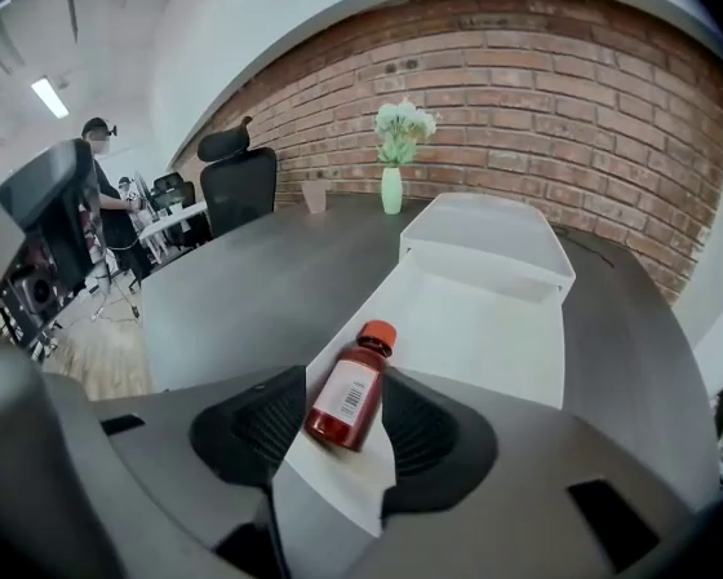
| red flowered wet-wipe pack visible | no |
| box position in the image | (491, 331) |
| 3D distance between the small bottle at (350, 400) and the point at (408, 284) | 15.6 cm |
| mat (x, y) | no mat in this image |
